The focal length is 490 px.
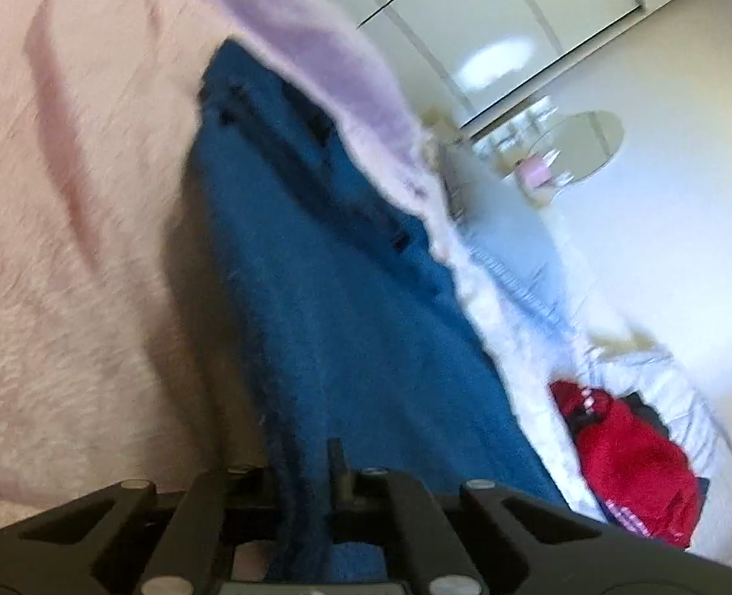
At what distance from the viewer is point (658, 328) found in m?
1.46

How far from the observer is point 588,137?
194.1cm

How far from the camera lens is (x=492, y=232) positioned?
0.95 metres

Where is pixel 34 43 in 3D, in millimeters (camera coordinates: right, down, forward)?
(-188, -156, 211)

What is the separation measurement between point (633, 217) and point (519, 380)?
1.35 metres

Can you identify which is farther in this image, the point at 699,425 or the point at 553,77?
the point at 553,77

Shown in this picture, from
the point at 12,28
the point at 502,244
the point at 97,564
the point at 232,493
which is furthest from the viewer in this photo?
the point at 502,244

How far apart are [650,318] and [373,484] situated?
1704mm

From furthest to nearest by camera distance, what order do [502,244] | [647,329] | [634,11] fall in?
[634,11] → [647,329] → [502,244]

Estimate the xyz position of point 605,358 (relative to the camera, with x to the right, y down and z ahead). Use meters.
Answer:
(0.626, 0.146, 1.158)

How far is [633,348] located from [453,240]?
34.90 inches

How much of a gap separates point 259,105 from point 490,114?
1.98 metres

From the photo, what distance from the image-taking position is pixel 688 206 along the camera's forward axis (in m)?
1.56

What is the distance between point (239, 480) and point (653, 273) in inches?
71.57

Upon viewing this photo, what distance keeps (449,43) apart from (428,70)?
0.518ft

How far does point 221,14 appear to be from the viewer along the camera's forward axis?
52.4 centimetres

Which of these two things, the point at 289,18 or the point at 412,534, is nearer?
the point at 412,534

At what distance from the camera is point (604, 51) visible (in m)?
2.03

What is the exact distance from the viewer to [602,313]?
4.704ft

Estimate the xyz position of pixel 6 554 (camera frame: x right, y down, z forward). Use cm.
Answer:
(-5.4, 3.9, 5.2)

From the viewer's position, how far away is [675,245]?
1544 millimetres

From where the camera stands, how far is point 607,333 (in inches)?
54.08

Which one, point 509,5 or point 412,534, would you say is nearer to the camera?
point 412,534
